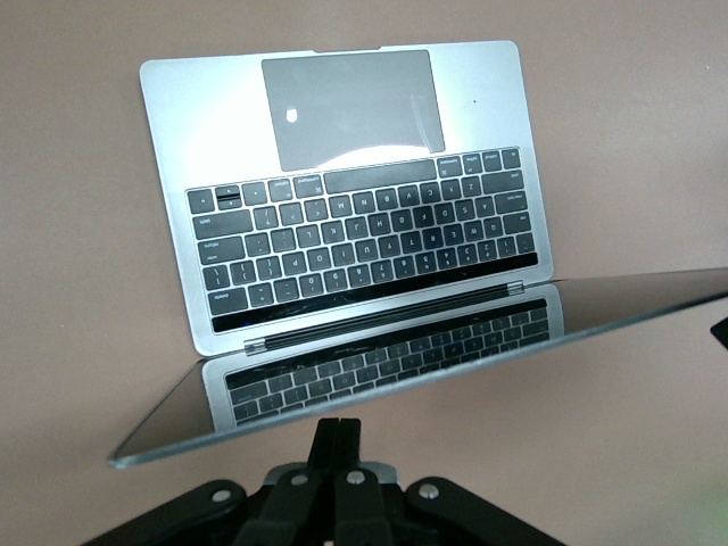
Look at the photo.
What depth does the camera see the surface at (175,195) at? Use millimetres. Just the number.
308

Camera-to-surface at (337,458) range? Use millimetres. Just the number.
131

For the log: distance between the surface at (65,329) and the surface at (609,309)? Use millimetres. Just the number.
338

Roughly how far is the surface at (175,195) from the surface at (337,458) in the actual scene? Use millimetres. Just the number.
244

Distance of the surface at (609,309) from the lens? Use millimetres. Just the number.
228

Would the surface at (180,36) be more than 220 millimetres from the camera in this shot? Yes or no?
Yes.

How far from the camera would you say the surface at (100,418) is? Use millimetres. Just the number.
302

Give me the direct distance from the surface at (100,418) to the surface at (113,327). Use millimetres. Just the number.
63

